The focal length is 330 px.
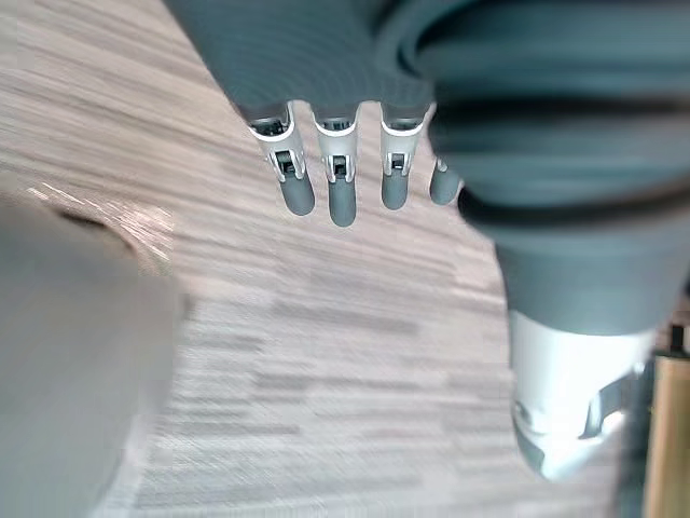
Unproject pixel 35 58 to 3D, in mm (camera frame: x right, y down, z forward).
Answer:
(-426, -279, 424)

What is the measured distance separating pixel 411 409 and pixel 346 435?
0.152 meters

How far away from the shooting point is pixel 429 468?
0.699 metres

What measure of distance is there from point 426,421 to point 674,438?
28.07 inches

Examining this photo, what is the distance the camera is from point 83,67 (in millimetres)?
449

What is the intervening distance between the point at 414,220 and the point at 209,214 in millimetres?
405

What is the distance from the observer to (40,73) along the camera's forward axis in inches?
16.78

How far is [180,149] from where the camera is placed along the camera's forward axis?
19.61 inches

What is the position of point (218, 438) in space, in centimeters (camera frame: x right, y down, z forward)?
(-21.3, 26.7, 51.1)

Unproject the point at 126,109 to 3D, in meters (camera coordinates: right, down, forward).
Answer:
(-0.329, -0.229, 0.470)

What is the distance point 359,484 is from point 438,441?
0.196m

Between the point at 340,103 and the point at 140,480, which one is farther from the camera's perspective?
the point at 140,480

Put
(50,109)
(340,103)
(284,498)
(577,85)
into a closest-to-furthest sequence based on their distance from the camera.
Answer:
(577,85), (340,103), (50,109), (284,498)

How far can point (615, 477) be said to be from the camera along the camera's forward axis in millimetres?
1008

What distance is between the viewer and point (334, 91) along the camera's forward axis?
6.8 centimetres

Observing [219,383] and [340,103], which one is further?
[219,383]

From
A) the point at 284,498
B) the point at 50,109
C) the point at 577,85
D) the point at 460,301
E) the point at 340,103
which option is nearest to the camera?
the point at 577,85

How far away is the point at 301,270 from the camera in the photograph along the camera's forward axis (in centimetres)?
57.9

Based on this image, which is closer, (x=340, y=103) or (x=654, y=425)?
(x=340, y=103)

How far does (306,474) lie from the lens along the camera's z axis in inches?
22.68

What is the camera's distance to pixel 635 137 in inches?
1.53

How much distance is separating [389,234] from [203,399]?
44.3 cm

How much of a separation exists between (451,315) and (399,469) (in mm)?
338
